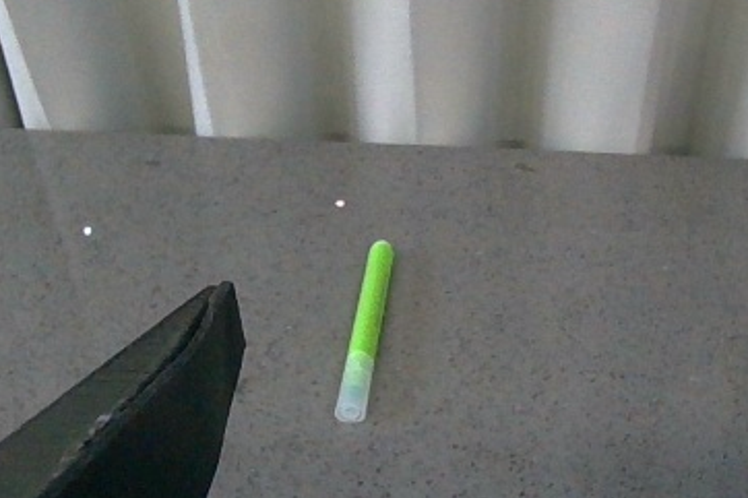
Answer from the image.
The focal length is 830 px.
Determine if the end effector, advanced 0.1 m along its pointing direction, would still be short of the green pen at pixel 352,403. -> yes
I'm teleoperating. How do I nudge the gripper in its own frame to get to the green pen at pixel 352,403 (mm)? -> left by 80, down by 260, forward by 226
